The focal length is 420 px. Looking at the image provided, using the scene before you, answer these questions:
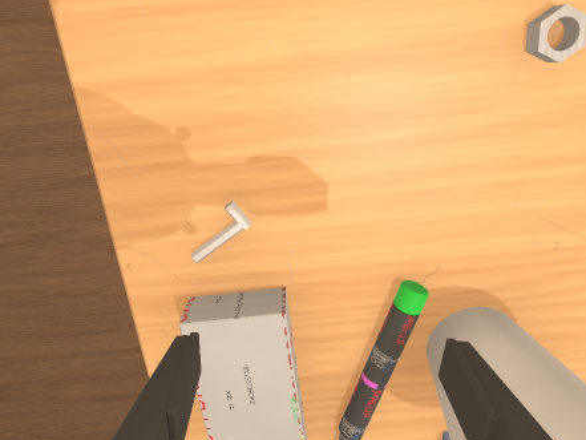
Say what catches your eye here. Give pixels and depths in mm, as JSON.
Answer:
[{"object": "hex key", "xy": [223, 234], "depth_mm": 210}, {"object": "marker", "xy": [380, 363], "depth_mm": 229}, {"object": "cup", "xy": [538, 391], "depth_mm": 165}, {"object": "box", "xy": [249, 382], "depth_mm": 218}, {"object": "nut", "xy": [570, 36], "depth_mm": 179}]

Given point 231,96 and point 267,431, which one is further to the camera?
point 267,431

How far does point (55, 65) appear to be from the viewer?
2.894 ft

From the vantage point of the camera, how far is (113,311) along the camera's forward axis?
1106 millimetres

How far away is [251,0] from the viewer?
0.579 feet

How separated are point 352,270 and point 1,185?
41.01 inches

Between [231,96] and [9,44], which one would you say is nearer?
[231,96]

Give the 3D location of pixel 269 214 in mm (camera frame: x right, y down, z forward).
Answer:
(-12, -3, 212)

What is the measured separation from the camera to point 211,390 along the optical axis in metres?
0.22

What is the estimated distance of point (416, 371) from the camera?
0.25 metres

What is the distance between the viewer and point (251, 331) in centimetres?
20.6

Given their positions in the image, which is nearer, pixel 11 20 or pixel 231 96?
pixel 231 96

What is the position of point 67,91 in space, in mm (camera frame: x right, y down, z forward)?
(-487, -278, 901)

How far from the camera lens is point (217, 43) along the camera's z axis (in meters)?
0.18

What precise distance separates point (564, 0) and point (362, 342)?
18.9 cm

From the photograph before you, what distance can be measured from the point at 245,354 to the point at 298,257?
0.183 feet

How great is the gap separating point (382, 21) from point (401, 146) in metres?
0.06

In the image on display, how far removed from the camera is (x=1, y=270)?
105.7 centimetres
